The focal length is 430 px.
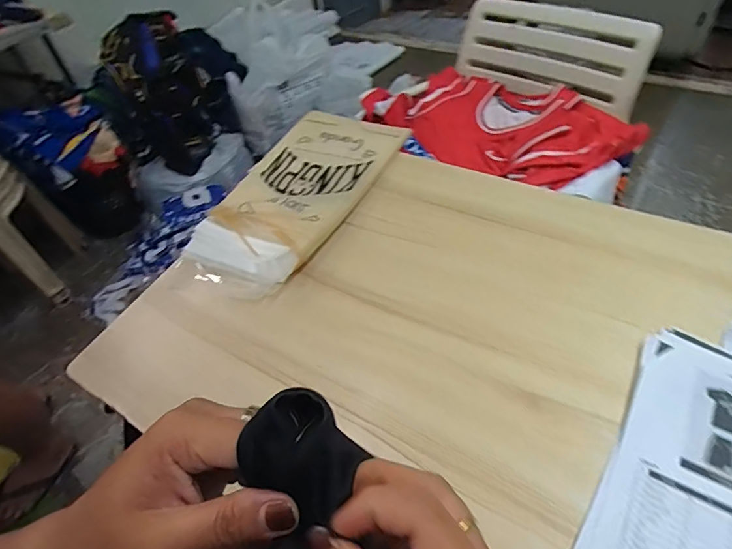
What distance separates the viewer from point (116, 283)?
63.06 inches

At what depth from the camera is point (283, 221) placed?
659 millimetres

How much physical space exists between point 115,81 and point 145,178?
349mm

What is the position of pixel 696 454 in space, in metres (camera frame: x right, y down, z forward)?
(0.317, 0.173, 0.413)

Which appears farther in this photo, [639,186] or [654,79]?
[654,79]

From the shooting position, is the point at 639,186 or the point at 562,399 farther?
the point at 639,186

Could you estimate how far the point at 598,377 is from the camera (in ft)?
1.58

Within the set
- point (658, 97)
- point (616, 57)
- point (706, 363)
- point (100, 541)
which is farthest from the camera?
point (658, 97)

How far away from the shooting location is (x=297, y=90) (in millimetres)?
1962

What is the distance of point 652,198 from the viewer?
1.77 metres

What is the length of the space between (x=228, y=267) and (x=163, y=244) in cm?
113.4

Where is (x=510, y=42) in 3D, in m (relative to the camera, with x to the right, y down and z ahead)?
(0.342, -0.551, 1.021)

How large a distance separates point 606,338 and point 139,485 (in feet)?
1.65

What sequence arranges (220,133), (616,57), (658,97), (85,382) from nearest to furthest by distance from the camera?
(85,382), (616,57), (220,133), (658,97)

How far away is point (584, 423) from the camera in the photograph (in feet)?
1.49

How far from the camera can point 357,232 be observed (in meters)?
0.68

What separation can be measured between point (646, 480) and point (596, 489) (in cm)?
4.7

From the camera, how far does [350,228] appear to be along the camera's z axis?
684mm

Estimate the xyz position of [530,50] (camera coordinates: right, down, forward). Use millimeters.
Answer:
(382, -522, 1004)

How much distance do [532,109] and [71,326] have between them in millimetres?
1651

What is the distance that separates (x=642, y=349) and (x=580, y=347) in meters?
0.06

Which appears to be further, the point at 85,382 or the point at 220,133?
the point at 220,133

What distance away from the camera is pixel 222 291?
0.65 meters
